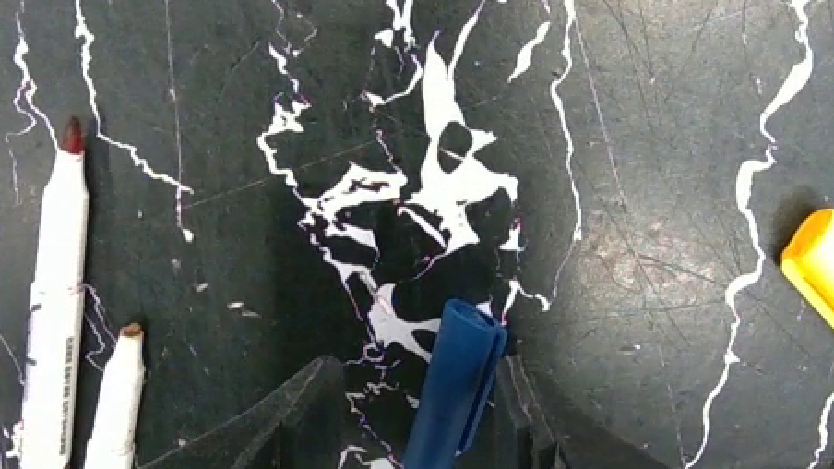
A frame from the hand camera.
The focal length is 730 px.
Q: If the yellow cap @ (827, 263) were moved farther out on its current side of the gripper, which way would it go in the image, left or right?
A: right
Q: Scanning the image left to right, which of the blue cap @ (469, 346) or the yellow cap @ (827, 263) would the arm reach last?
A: the yellow cap
